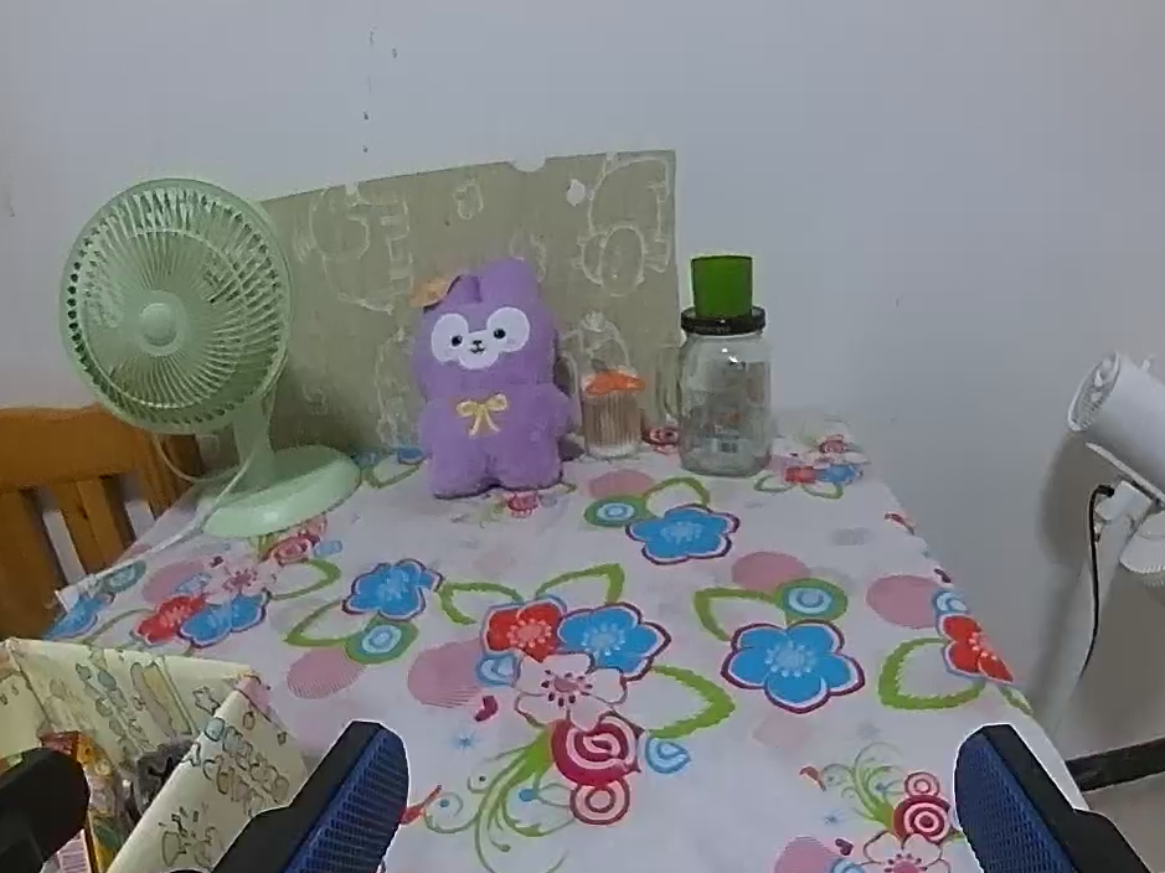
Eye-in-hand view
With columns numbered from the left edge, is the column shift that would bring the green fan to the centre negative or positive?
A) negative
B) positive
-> B)
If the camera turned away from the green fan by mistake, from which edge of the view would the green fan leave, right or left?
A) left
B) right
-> A)
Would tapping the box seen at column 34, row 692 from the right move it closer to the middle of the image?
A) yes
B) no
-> B)
